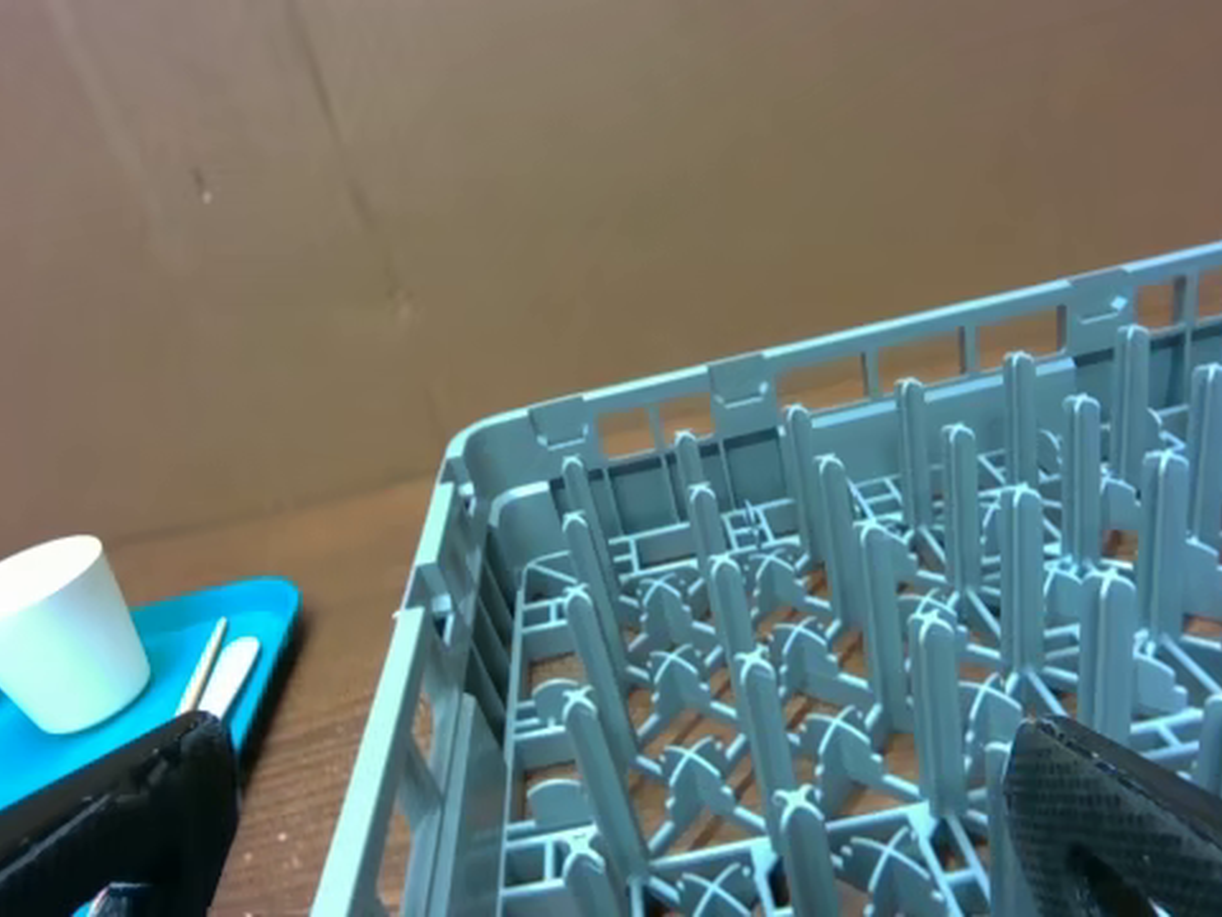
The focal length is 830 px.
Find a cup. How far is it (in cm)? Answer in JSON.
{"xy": [36, 612], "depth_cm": 39.3}
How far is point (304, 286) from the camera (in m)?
0.58
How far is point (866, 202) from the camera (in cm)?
56.9
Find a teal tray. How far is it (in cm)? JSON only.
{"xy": [3, 760], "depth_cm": 42.7}
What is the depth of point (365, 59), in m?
0.52
